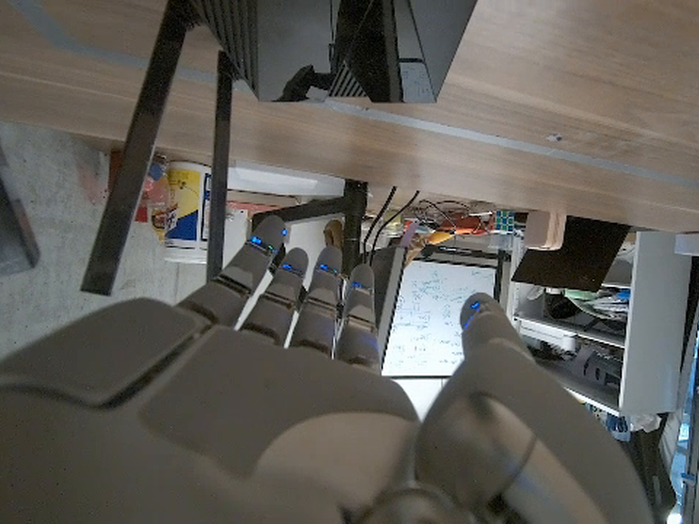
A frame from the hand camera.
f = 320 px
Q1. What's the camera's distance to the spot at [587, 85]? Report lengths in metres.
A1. 0.224 metres.

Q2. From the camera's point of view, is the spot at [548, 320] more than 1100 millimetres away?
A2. yes

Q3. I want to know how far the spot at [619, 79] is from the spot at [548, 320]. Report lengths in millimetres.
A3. That's roughly 2853 millimetres.

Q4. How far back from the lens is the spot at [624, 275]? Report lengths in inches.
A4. Around 78.2 inches.

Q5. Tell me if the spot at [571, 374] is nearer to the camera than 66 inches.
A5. no

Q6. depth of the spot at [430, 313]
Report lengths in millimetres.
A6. Estimated at 2510 millimetres.

